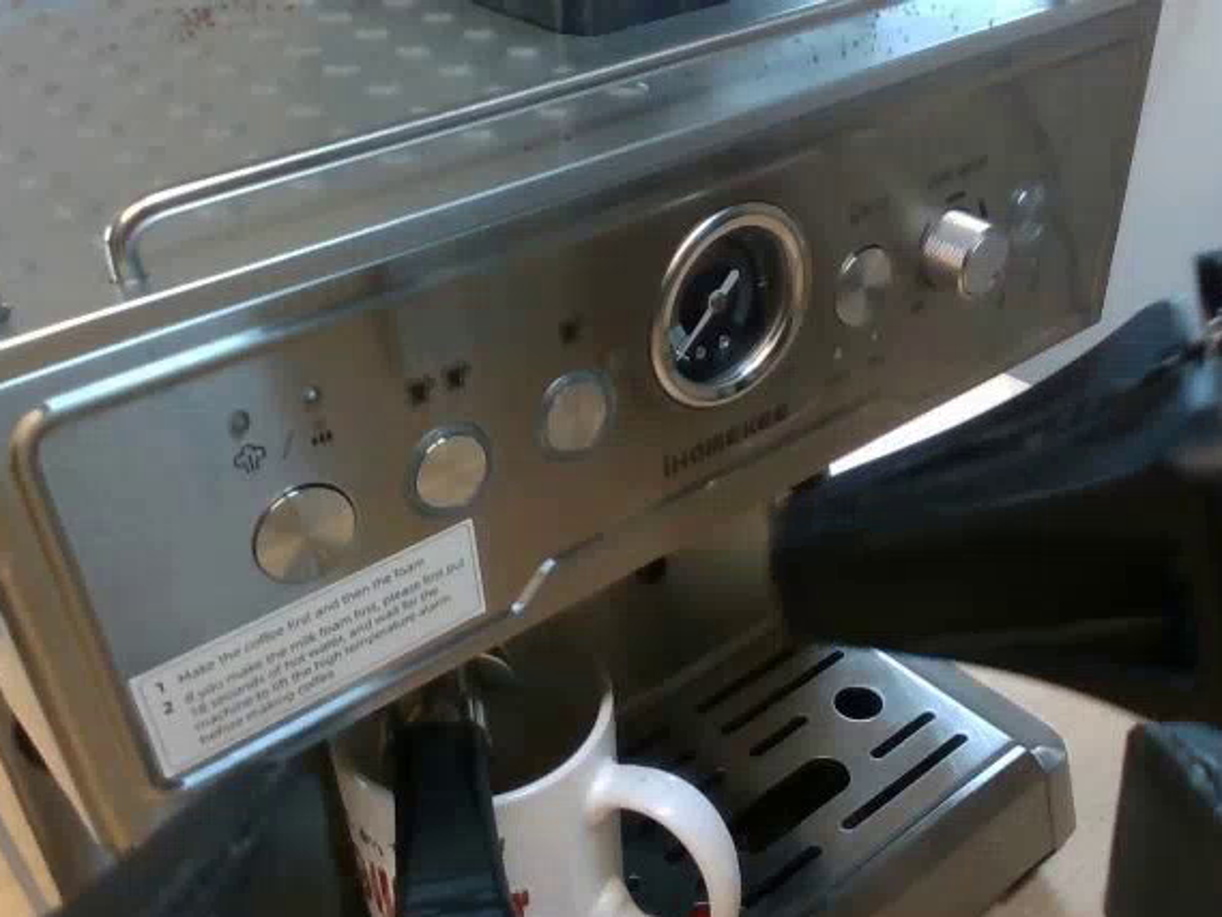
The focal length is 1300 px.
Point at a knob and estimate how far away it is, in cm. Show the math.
Pixel: (967, 248)
Endpoints: (952, 285), (980, 220)
Size in the image = √((980 − 952)² + (285 − 220)²) = 71 px
Real size ≈ 1.6 cm
Distance from the camera = focal length × real size / size in the image = 1300 × 1.6 / 71 = 29.3 cm
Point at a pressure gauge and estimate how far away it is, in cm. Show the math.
Pixel: (737, 280)
Endpoints: (697, 405), (763, 205)
Size in the image = √((763 − 697)² + (405 − 205)²) = 211 px
Real size ≈ 4.5 cm
Distance from the camera = focal length × real size / size in the image = 1300 × 4.5 / 211 = 27.7 cm
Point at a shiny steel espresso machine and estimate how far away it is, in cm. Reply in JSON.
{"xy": [422, 333], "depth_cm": 22.8}
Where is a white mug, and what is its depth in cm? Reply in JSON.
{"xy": [561, 821], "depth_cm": 36.0}
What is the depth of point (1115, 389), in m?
0.205
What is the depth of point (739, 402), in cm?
29.7
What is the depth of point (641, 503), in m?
0.289
